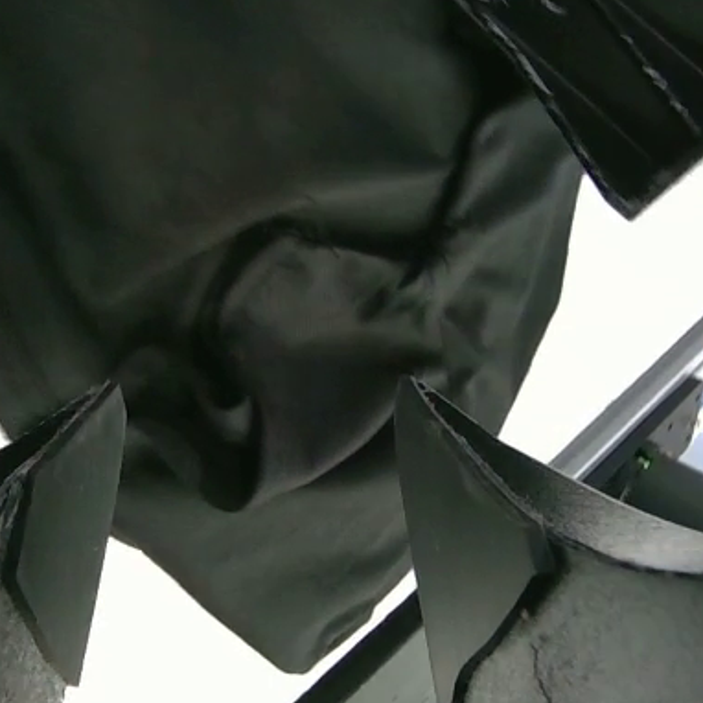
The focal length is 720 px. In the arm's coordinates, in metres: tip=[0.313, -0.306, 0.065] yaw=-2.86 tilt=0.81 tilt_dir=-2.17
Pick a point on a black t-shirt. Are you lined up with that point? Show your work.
Black t-shirt: at (192, 137)
Where the gripper would land if it went straight down: (141, 329)
Offset right in the picture ≈ 0.010 m
Offset up in the picture ≈ 0.048 m
Picture right, in the arm's axes = (cos(yaw), sin(yaw)) = (cos(-2.86), sin(-2.86)) = (-0.961, -0.278)
Picture up, in the arm's axes = (-sin(yaw), cos(yaw)) = (0.278, -0.961)
Move = offset right × picture right + offset up × picture up = 0.010 × (-0.961, -0.278) + 0.048 × (0.278, -0.961) = (0.004, -0.049) m
Target = tip + move = (0.313, -0.306) + (0.004, -0.049) = (0.317, -0.355) m
Distance to move = √(0.004² + (-0.049)²) = 0.049 m
Lined up (within 0.02 m)? 0.049 ≥ 0.02, so no
